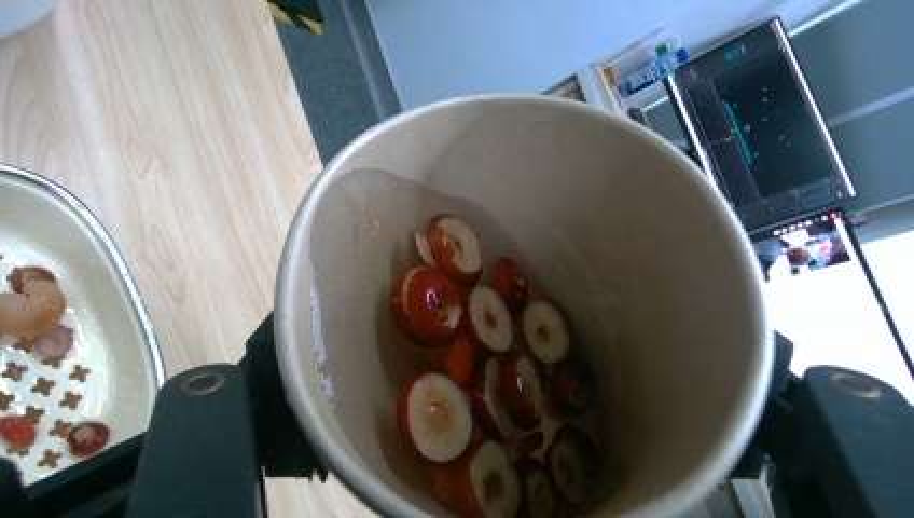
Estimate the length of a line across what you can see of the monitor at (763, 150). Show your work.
Physical size ≈ 59.6 cm
Endpoints: (717, 45), (792, 217)
Size in the image = √((792 − 717)² + (217 − 45)²) = 188 px
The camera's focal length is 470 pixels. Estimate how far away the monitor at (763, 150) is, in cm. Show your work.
Distance from the camera = focal length × physical size / size in the image = 470 × 59.6 / 188 = 149.0 cm
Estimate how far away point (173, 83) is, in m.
0.397
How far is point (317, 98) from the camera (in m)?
1.467
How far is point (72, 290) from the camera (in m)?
0.203
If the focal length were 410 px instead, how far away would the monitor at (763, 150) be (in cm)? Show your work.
Distance from the camera = focal length × physical size / size in the image = 410 × 59.6 / 188 = 130.0 cm
